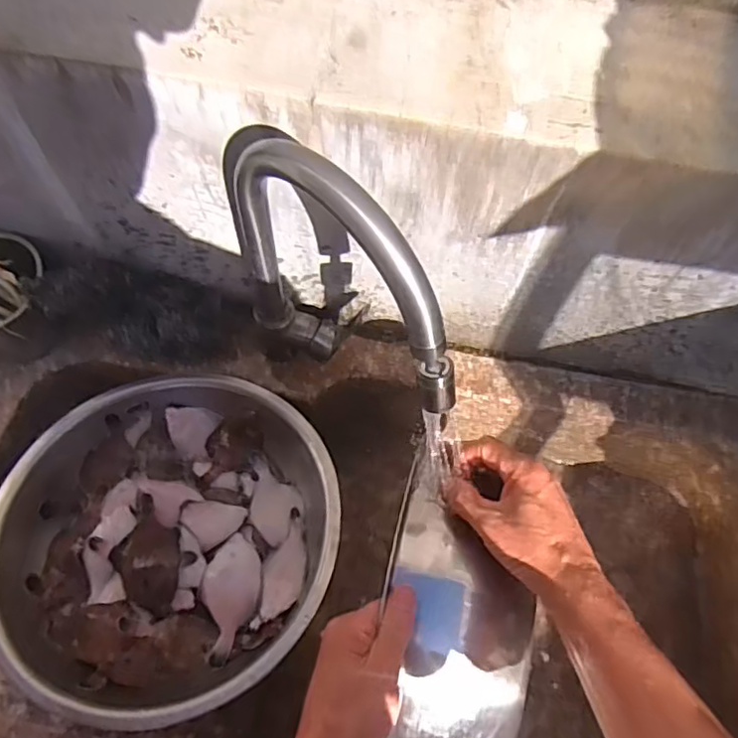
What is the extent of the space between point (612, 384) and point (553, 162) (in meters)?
0.336

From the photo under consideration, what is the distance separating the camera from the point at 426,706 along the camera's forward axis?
0.427 metres

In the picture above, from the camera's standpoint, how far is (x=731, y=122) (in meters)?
0.378

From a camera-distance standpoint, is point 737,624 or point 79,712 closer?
point 79,712

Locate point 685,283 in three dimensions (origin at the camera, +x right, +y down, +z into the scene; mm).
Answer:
(256, -69, 482)

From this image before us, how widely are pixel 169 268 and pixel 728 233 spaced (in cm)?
51.0

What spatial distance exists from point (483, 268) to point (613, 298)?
0.388ft

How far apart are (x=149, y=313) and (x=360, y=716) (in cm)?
42.7

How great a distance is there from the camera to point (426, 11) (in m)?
0.400

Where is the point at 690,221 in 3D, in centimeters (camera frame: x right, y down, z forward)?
(22.3, -10.3, 41.3)

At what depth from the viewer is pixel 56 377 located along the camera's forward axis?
2.177ft

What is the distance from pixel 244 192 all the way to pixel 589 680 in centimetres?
38.7

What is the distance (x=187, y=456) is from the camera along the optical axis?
0.657 meters

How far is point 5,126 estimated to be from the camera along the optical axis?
46.2 cm

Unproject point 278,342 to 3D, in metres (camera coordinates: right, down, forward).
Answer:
(-0.098, -0.029, 0.654)

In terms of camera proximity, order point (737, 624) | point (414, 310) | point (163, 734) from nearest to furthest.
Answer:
point (414, 310) → point (163, 734) → point (737, 624)

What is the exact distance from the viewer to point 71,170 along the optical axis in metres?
0.504

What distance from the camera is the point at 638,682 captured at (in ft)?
1.102

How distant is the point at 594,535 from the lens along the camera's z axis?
75.6 cm

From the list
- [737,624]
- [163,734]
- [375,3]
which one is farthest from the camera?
[737,624]

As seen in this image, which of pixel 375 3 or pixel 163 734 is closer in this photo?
pixel 375 3

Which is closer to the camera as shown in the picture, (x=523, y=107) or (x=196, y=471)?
(x=523, y=107)

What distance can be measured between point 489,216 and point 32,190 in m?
0.409
